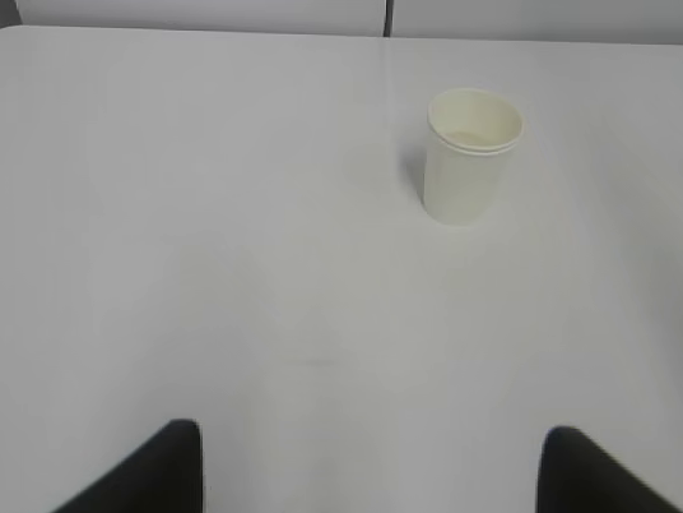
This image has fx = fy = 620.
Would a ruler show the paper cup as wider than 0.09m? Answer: no
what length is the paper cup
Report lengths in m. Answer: 0.099m
